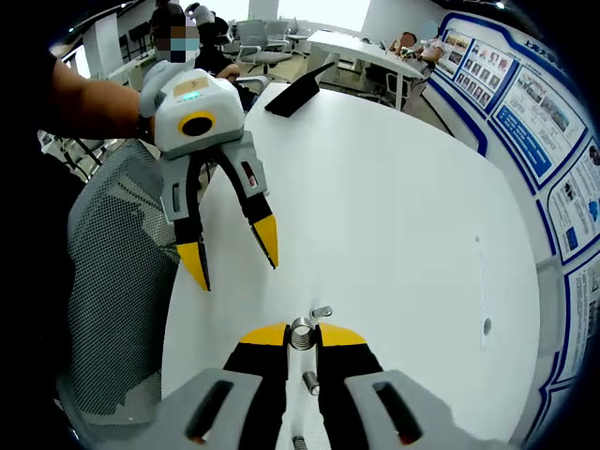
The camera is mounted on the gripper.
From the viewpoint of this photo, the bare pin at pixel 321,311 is 7.6 inches away.
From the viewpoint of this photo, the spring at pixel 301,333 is 4.4 inches away.
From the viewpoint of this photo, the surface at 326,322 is 9.3 inches away.
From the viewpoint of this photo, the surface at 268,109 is 16.4 inches away.
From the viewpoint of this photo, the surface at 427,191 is 14.7 inches away.
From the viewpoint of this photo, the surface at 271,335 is 3.4 inches away.
